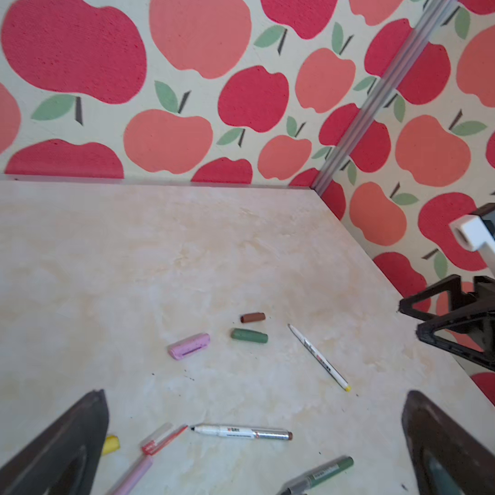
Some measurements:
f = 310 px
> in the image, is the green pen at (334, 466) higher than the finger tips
No
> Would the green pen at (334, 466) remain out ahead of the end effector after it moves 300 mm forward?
No
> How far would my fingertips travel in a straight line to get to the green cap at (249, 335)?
0.384 m
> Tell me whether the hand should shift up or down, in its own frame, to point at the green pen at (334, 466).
Down
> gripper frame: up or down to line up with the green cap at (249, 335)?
Down
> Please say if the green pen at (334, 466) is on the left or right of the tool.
Right
